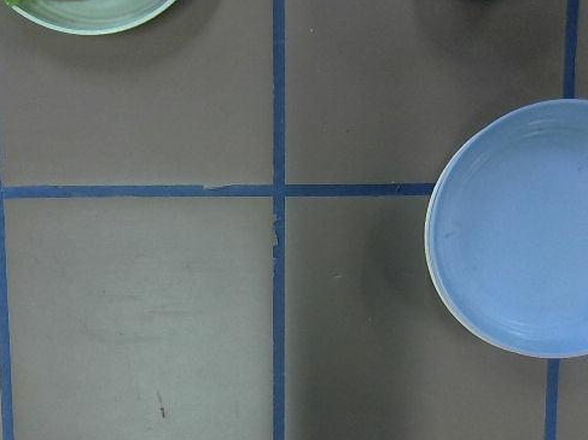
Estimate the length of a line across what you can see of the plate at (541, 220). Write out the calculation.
True size ~ 20.5 cm
Edge pixels: (540, 103), (540, 356)
Size in pixels = 356 - 103 = 253 px
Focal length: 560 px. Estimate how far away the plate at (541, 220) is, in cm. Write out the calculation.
Depth = focal length * true size / size in pixels = 560 * 20.5 / 253 = 45.4 cm
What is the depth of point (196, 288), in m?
0.49
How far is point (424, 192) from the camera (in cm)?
47.7
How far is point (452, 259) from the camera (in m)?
0.47
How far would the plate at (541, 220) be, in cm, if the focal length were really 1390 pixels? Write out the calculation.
Depth = focal length * true size / size in pixels = 1390 * 20.5 / 253 = 112.6 cm
